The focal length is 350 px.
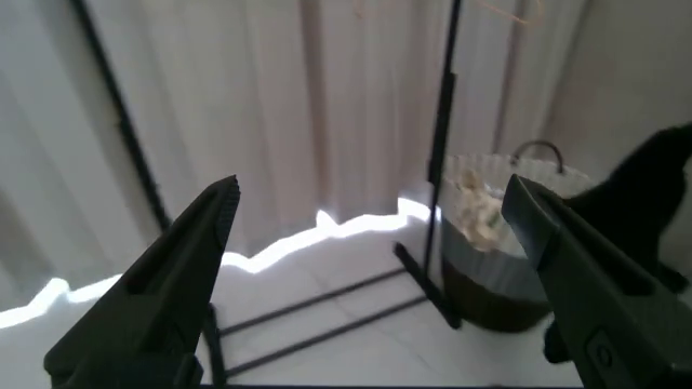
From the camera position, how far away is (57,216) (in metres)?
1.033

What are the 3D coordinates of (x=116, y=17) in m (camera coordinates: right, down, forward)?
(-0.567, -0.443, 0.870)

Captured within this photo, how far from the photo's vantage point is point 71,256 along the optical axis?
3.633 feet

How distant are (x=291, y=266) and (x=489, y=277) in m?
0.700

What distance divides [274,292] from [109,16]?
93.4 cm

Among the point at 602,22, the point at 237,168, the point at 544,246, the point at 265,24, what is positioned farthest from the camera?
the point at 602,22

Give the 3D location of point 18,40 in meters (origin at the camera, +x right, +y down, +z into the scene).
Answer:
(-0.753, -0.360, 0.814)

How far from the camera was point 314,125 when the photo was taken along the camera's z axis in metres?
1.194

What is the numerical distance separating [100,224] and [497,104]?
1.501 meters

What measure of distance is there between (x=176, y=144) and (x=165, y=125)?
64 mm

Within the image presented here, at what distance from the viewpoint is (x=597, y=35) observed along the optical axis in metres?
1.426

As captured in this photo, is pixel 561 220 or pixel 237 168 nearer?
pixel 561 220

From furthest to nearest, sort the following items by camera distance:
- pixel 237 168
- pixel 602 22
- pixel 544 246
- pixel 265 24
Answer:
1. pixel 602 22
2. pixel 237 168
3. pixel 265 24
4. pixel 544 246

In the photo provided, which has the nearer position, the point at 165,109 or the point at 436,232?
the point at 165,109

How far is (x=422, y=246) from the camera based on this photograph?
1413 mm

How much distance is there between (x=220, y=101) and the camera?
1044 mm

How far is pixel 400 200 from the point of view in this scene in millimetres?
1481

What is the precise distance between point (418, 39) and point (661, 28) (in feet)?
2.937

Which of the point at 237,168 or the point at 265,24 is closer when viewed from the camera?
the point at 265,24

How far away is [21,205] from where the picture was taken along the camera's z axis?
98.2 cm

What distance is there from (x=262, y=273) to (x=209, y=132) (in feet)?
1.795

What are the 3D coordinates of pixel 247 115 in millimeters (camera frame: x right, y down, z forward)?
(-299, -249, 1093)

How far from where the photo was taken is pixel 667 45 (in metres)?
1.244
